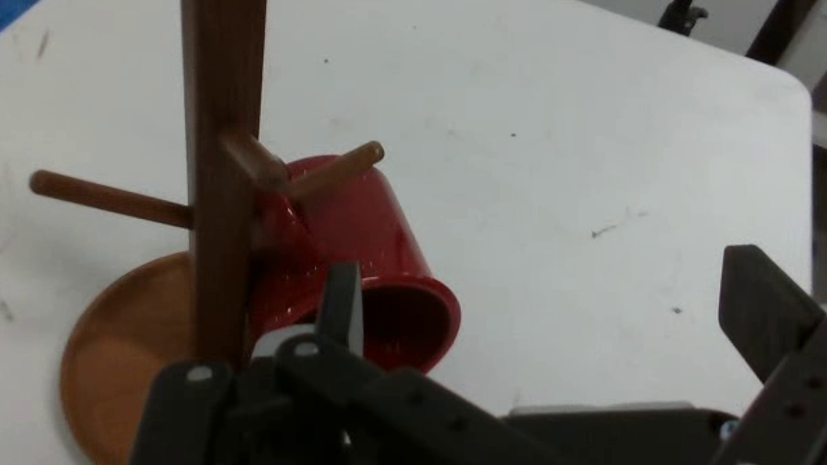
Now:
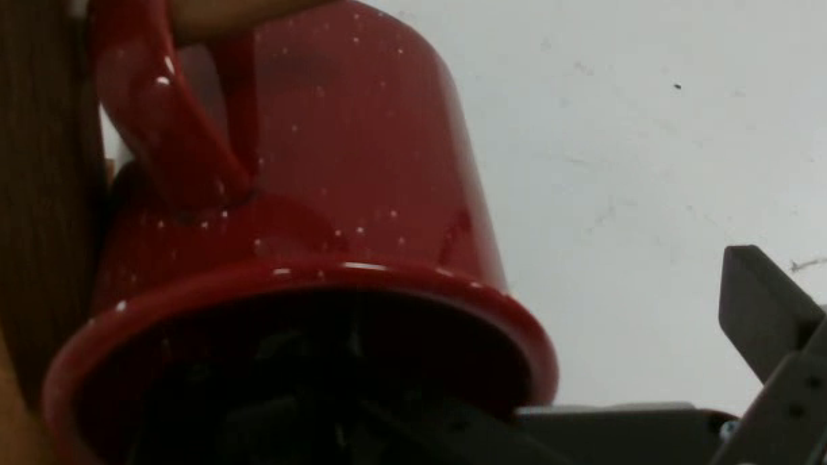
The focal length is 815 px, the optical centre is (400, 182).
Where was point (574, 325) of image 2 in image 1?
[470, 306]
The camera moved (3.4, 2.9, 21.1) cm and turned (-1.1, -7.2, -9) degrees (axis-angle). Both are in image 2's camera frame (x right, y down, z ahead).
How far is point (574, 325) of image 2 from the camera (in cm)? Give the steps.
Same point in image 1: (470, 306)
Lens distortion: small
Without the rotation = (470, 306) rotated by (1.1, 7.2, 9) degrees = (555, 310)
Parallax in x = 555 − 574 = -19 px
Pixels from centre = 555 − 400 = 155 px
Depth = (focal length × move right − pixels from centre × move ahead) ÷ parallax = (815 × 3.4 − 155 × 21.1) ÷ (-19) = (2771 − 3270.5) ÷ (-19) = -499.5 ÷ (-19) = 26.3 cm
